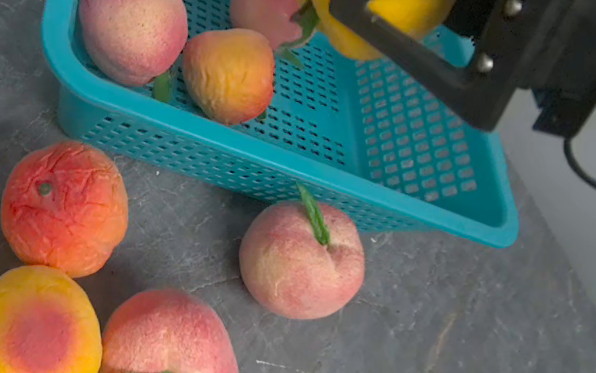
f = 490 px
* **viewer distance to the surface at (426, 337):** 48 centimeters
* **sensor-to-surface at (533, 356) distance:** 57 centimeters
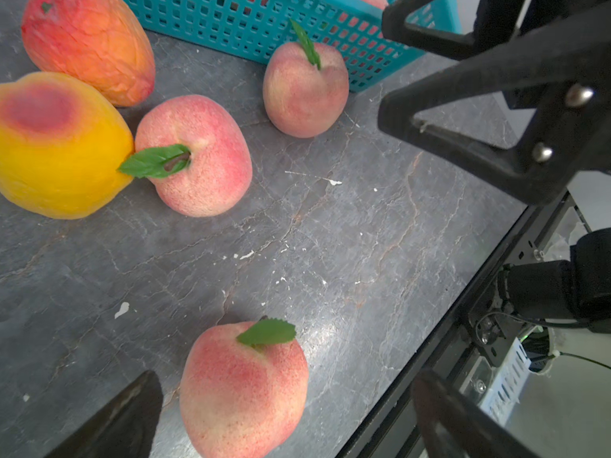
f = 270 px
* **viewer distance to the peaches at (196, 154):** 17 centimeters
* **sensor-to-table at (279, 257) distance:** 24 centimeters
